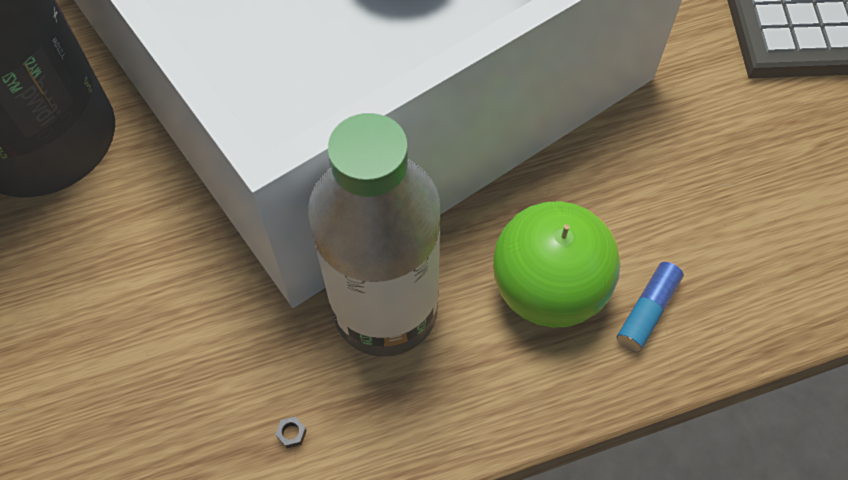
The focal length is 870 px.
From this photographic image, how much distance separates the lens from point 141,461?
0.43 meters

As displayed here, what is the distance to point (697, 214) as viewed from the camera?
0.49 m

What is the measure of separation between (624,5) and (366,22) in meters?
0.18

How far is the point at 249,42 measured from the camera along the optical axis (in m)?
0.55

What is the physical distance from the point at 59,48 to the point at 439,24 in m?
0.23

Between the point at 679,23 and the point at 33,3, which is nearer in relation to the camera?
the point at 33,3

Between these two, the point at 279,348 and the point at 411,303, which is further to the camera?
the point at 279,348

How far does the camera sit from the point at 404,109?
0.38 m

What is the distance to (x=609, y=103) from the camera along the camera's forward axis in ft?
1.71

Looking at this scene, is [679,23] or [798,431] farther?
[798,431]

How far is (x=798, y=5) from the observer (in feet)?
1.77

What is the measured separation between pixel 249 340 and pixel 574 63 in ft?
0.73

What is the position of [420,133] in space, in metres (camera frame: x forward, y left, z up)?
(0.409, 0.002, 0.050)

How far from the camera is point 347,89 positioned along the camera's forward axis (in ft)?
1.74

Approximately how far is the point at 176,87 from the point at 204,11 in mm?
194

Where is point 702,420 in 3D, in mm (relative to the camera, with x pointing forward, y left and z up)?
(1361, -433, -281)

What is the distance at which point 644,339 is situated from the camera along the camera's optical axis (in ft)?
1.46
